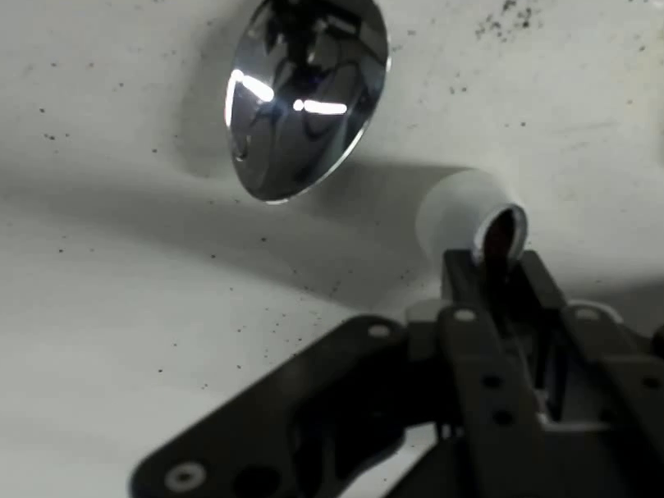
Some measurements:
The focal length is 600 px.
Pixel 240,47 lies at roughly six inches from the camera.
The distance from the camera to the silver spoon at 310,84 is six inches.
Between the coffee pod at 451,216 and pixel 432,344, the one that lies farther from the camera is the coffee pod at 451,216.
